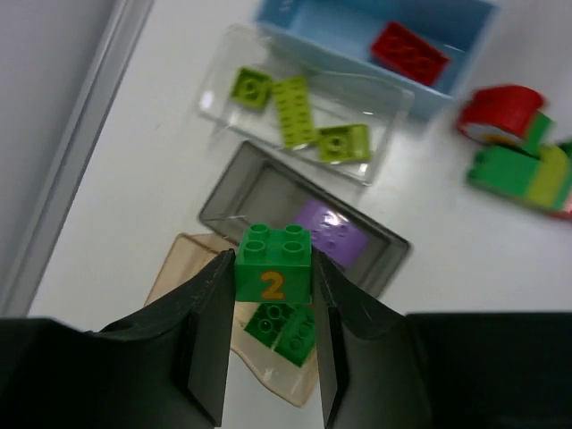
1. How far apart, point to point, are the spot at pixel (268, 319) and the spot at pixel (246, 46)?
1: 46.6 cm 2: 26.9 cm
2
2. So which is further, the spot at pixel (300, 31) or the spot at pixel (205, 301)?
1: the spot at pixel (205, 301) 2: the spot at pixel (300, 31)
2
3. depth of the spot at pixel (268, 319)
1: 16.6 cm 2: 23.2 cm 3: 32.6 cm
3
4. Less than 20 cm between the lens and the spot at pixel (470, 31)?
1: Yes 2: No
2
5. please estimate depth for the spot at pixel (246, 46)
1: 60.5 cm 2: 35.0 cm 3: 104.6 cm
2
